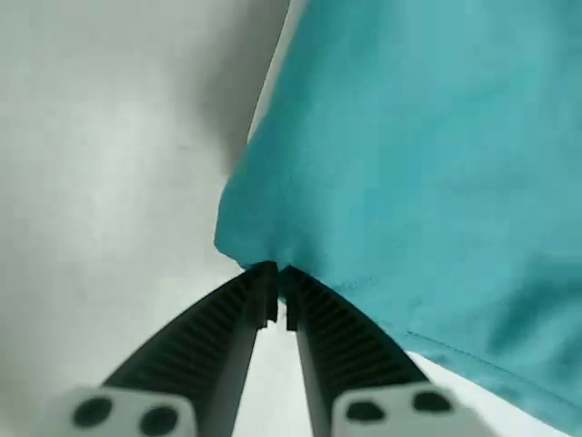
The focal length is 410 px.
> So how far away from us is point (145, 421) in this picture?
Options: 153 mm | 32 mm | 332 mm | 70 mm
70 mm
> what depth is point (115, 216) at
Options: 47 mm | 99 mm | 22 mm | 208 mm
208 mm
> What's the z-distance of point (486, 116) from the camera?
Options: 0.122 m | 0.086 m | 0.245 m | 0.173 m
0.173 m
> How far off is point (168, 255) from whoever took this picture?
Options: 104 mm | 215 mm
215 mm
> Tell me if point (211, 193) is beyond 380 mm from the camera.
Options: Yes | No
No
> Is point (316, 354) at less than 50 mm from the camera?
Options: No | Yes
No
